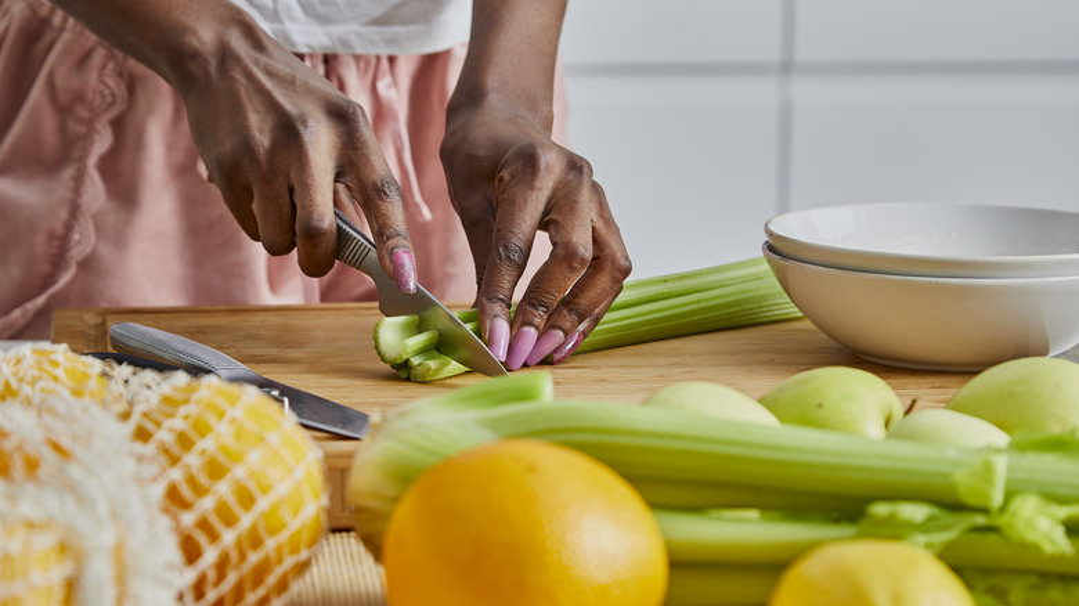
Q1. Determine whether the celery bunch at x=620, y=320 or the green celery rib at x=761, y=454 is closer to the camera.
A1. green celery rib

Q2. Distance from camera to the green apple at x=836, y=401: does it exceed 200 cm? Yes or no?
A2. No.

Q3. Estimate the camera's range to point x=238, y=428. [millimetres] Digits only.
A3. 744

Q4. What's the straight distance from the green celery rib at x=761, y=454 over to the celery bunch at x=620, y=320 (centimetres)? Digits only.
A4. 47

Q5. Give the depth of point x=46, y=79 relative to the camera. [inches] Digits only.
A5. 53

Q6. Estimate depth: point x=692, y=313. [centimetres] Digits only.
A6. 122

